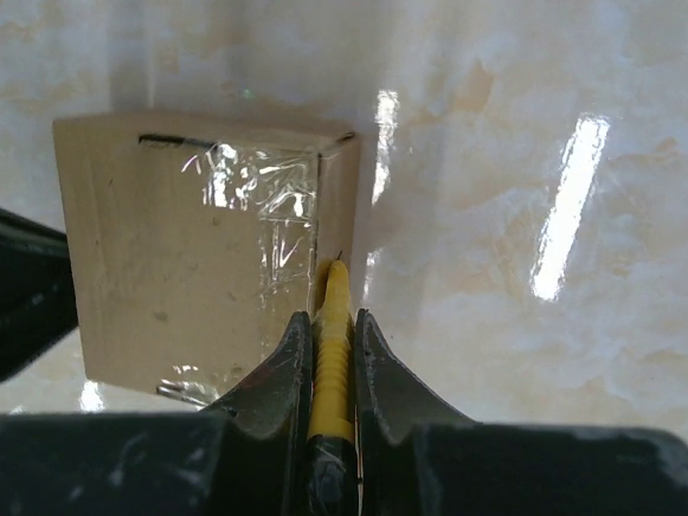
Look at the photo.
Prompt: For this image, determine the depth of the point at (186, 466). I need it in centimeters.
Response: About 3.4 cm.

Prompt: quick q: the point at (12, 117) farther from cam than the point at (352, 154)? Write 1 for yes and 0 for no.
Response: 1

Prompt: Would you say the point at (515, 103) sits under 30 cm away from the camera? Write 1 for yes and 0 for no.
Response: 1

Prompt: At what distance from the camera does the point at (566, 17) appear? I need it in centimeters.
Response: About 17.1 cm.

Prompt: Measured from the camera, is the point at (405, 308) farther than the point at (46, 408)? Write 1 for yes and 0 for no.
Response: 0

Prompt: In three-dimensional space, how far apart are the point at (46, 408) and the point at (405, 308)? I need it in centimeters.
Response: About 25.6 cm.

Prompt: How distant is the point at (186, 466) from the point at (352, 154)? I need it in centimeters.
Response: About 17.0 cm.

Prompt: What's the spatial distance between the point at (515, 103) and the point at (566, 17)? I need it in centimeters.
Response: About 3.5 cm.

